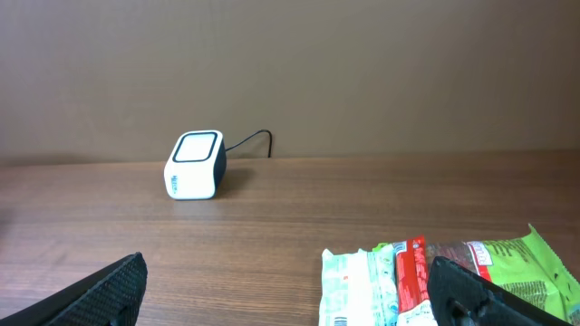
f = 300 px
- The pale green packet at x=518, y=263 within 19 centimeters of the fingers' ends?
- no
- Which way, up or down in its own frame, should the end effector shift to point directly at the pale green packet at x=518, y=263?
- down
